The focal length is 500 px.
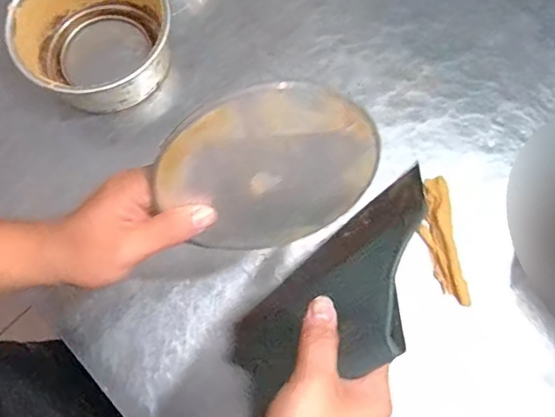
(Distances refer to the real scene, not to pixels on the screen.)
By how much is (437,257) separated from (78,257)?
344 millimetres

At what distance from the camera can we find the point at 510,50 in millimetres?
563

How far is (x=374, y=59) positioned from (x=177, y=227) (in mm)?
360

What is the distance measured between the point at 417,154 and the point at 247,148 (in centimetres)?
30.2

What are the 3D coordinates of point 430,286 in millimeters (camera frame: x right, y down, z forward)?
(148, 75, 501)

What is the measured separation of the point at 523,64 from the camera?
55.6cm

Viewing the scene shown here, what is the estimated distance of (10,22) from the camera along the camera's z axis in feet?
1.556

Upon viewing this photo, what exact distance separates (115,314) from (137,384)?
6.8 centimetres

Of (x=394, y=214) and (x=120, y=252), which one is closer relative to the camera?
(x=120, y=252)

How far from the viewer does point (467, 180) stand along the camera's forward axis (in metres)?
0.527

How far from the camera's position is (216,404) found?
0.473 meters

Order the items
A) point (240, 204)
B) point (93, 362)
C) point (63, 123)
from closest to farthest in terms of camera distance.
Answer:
point (240, 204)
point (93, 362)
point (63, 123)

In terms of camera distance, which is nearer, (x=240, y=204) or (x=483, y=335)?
(x=240, y=204)

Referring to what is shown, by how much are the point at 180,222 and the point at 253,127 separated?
7.4cm

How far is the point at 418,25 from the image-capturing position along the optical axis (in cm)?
56.9

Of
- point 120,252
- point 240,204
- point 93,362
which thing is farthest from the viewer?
point 93,362

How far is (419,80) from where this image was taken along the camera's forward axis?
0.554m

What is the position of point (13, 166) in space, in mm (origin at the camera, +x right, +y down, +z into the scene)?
(-294, -46, 538)

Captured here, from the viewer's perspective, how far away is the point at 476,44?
565 millimetres

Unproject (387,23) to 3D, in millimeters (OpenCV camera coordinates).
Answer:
(124, -210, 568)

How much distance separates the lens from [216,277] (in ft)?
1.612

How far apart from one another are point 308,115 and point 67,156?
0.375 metres

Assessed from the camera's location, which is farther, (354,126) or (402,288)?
(402,288)
